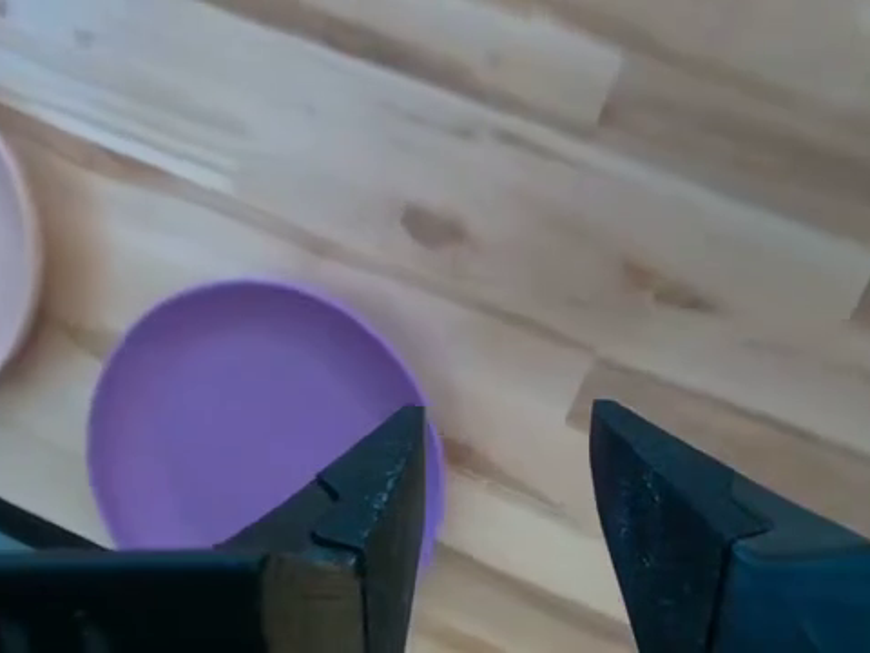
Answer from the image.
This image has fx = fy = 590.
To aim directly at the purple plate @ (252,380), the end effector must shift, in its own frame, down.
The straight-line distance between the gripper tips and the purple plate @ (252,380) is 24.6cm.
